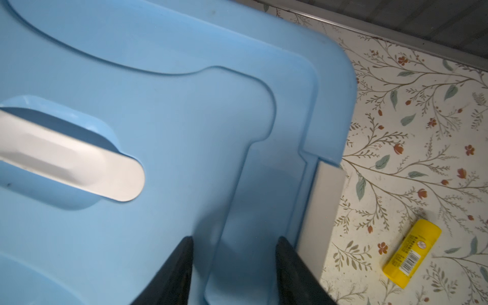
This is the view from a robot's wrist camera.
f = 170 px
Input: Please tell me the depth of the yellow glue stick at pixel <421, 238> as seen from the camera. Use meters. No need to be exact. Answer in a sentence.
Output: The depth of the yellow glue stick at pixel <421, 238> is 0.25 m.
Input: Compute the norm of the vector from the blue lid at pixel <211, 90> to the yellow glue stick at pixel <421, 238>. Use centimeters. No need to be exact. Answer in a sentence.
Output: In the real scene, the blue lid at pixel <211, 90> and the yellow glue stick at pixel <421, 238> are separated by 35 cm, point to point.
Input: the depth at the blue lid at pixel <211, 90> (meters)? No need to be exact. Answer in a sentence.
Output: From where the picture was taken, the blue lid at pixel <211, 90> is about 0.10 m away.
